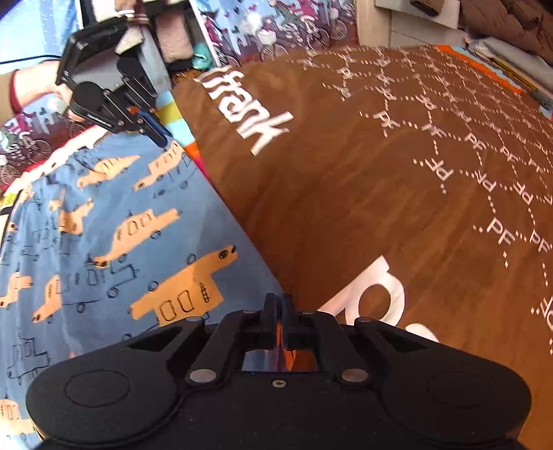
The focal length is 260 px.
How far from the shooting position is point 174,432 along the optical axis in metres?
0.04

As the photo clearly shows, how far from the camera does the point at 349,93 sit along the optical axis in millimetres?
328

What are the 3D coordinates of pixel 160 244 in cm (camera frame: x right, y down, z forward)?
(-10.7, 0.5, 21.4)

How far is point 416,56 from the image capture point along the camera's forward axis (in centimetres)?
44.3

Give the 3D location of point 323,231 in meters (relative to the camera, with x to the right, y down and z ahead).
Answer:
(0.036, -0.006, 0.210)

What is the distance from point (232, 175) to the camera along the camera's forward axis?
0.26m

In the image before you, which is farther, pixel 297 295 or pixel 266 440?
pixel 297 295

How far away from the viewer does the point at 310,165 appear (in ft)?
0.83

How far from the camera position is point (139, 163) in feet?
0.91

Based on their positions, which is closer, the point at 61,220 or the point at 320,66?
the point at 61,220

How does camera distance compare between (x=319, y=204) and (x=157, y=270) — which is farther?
(x=319, y=204)

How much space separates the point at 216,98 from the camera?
34.4 cm

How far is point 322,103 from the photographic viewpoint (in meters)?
0.32

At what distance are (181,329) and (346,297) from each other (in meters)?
0.13

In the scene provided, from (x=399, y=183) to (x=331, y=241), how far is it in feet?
0.33

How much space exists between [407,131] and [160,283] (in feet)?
1.05

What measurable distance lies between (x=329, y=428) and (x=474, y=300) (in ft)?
0.62

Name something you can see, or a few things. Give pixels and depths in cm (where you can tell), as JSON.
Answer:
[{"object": "white band", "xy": [59, 158]}, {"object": "pants", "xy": [104, 225], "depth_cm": 22.8}]
